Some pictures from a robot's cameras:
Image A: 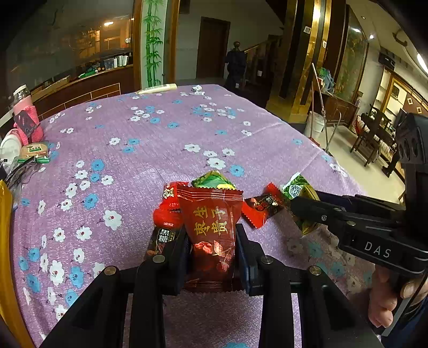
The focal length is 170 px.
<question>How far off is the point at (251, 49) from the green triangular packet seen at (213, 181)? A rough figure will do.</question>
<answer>The distance is about 134 inches.</answer>
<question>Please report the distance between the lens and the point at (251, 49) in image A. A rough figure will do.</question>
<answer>Roughly 89 inches.</answer>
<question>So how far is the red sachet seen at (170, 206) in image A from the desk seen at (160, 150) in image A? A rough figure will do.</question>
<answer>It comes to 5 inches.</answer>
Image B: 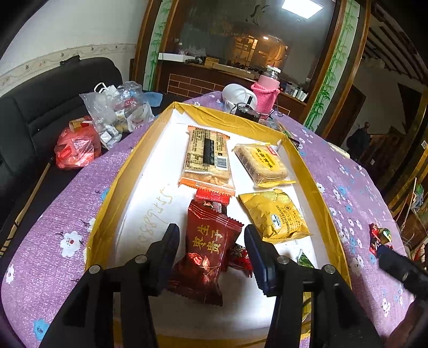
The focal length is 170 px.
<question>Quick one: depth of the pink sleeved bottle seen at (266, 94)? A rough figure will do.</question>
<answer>About 17 inches from the camera.</answer>
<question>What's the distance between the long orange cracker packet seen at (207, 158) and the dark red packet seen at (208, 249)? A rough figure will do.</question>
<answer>About 5 inches, straight-line.</answer>
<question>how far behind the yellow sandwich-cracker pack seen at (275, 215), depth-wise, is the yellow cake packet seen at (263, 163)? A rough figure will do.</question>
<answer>It's 3 inches deeper.</answer>
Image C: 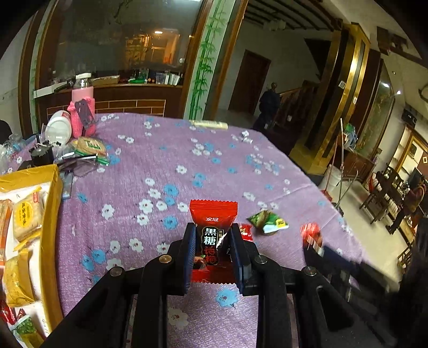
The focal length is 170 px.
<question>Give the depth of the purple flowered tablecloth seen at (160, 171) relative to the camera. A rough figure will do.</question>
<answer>13 inches or so.</answer>
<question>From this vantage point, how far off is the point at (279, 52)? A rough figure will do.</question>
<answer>Maybe 130 inches.</answer>
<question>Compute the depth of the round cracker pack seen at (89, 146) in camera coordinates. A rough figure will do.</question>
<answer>Approximately 11 inches.</answer>
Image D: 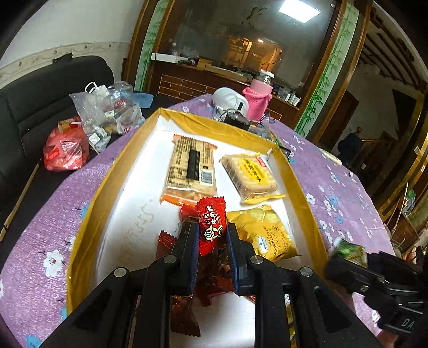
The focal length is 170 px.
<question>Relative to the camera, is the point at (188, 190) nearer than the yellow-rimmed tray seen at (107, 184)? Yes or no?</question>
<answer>No.</answer>
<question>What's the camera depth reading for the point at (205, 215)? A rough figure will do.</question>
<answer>About 5 inches.</answer>
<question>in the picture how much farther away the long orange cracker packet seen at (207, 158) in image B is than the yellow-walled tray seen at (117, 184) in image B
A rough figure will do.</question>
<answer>Roughly 3 inches farther from the camera.</answer>
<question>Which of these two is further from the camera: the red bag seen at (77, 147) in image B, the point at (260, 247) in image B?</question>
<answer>The red bag seen at (77, 147) in image B is farther.</answer>
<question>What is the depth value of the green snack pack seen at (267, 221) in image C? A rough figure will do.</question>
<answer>It's roughly 9 inches from the lens.</answer>
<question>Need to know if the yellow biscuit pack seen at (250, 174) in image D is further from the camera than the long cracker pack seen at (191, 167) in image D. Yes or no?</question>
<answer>Yes.</answer>
